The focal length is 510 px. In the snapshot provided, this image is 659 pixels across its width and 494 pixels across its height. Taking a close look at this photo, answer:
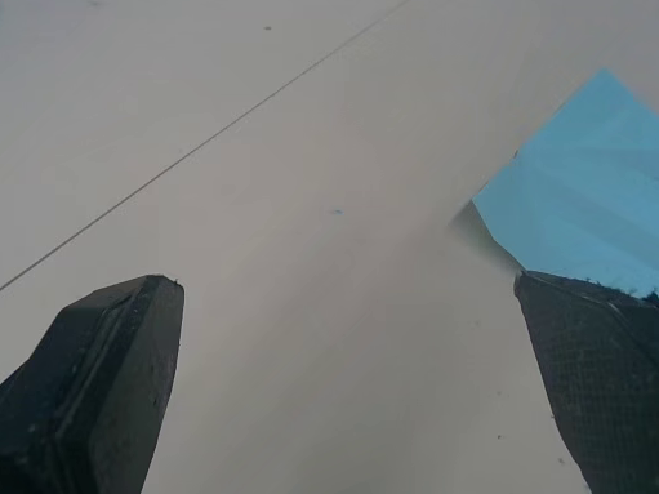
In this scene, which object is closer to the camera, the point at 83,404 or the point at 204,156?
the point at 83,404

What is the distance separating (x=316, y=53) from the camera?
0.34 m

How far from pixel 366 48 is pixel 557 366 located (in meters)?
0.31

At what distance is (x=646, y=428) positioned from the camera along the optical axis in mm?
65

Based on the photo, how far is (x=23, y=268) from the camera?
24.1 centimetres

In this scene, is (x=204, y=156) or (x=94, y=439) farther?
(x=204, y=156)

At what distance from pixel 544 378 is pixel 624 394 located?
0.03 meters

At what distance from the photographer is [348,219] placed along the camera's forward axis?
0.871 ft

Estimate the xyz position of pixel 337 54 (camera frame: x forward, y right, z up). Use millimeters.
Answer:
(344, 5, 131)

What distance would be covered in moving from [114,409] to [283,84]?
28.9cm

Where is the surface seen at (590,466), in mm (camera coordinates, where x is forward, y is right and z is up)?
(78, 39, -33)

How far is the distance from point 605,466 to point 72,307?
8.1 centimetres

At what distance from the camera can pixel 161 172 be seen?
10.89 inches

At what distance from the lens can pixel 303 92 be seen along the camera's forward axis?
324 millimetres

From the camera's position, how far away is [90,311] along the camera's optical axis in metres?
0.07

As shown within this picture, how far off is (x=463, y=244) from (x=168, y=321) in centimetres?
18.9

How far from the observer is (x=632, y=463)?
68 mm

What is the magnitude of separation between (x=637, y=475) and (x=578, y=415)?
0.045 ft

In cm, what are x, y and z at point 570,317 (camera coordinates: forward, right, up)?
(8.3, 3.8, -1.1)

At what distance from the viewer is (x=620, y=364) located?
0.07 m
